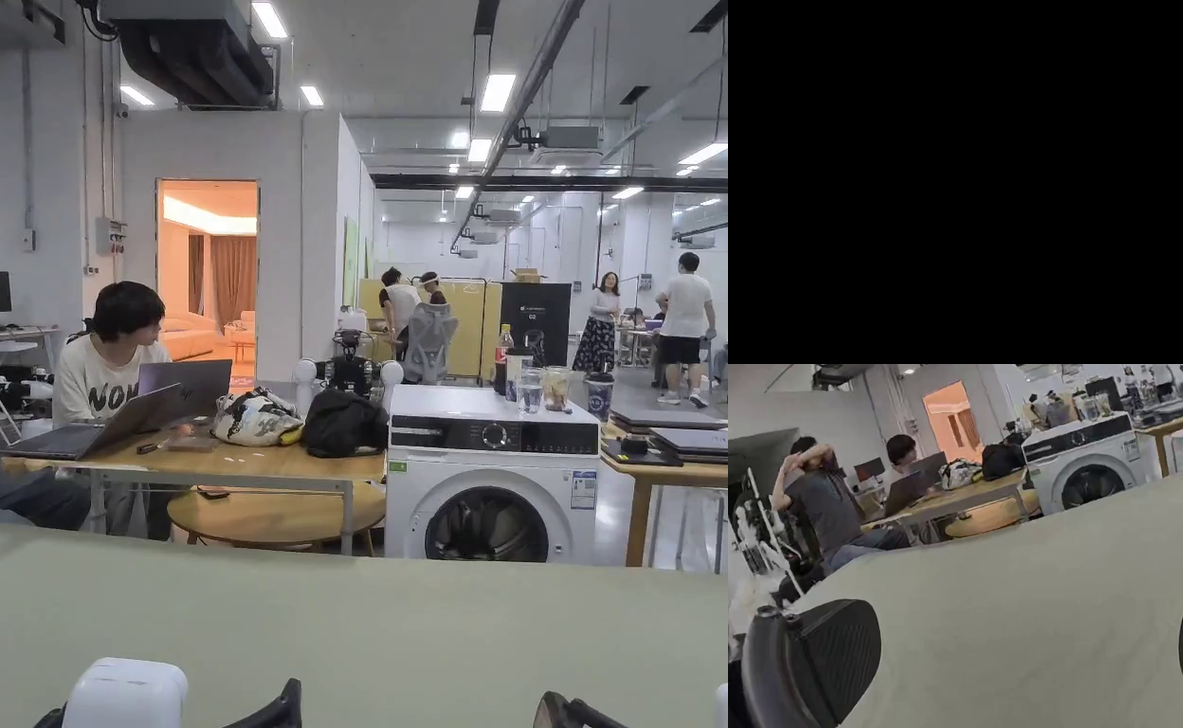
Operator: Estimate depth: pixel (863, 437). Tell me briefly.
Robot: Pixel (863, 437) sits about 5.76 m away.
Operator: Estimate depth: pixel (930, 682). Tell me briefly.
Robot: Pixel (930, 682) sits about 0.53 m away.
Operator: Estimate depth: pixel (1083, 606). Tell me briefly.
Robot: Pixel (1083, 606) sits about 0.53 m away.
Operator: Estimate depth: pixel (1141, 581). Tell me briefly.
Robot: Pixel (1141, 581) sits about 0.50 m away.
